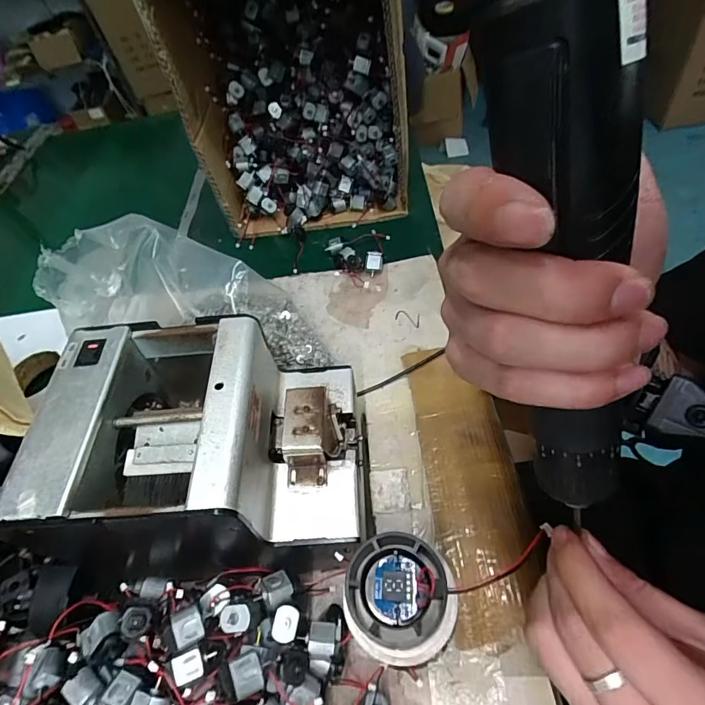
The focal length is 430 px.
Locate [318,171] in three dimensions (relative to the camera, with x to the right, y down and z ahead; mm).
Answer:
(-43, -228, 542)

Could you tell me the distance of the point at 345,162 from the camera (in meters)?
0.523

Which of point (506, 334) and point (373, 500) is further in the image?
point (373, 500)

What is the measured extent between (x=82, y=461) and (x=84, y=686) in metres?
0.127

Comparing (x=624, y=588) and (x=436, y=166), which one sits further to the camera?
(x=436, y=166)

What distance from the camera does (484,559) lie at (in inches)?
11.79

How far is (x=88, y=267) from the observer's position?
28.1cm

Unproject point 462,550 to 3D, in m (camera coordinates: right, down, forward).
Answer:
(0.078, 0.140, 0.306)

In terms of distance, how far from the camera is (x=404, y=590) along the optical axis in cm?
22.8

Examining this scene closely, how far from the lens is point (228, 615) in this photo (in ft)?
0.849

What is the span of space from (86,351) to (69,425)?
51mm

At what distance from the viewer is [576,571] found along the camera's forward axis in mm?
182

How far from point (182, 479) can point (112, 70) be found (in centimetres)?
273.9

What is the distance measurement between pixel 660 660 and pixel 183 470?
0.227 meters

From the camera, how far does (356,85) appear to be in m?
0.499

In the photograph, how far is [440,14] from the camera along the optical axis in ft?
6.102

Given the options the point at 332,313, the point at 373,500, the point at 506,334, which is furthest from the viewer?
the point at 332,313

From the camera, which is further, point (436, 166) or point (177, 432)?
point (436, 166)

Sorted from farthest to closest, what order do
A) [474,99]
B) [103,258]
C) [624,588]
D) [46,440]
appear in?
1. [474,99]
2. [103,258]
3. [46,440]
4. [624,588]

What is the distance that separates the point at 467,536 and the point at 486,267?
9.43 inches

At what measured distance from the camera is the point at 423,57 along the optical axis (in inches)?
69.74

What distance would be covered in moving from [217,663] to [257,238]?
0.456 meters

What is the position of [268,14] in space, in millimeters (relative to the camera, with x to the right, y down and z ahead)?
(-101, -403, 515)
